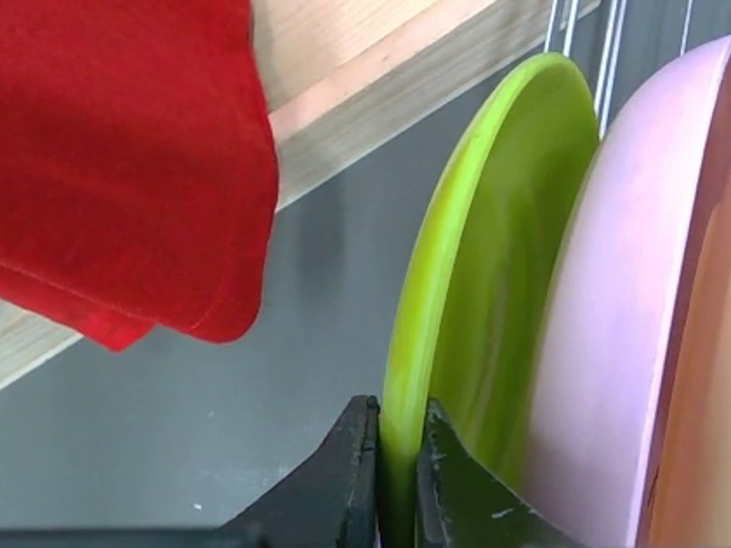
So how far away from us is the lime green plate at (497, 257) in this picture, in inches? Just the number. 7.3
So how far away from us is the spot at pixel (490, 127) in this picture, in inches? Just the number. 5.3
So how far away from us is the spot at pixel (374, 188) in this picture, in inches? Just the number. 14.1
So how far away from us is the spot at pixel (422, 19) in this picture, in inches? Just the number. 12.3
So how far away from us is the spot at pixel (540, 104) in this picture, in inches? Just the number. 6.6
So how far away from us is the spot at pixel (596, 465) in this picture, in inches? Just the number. 4.0
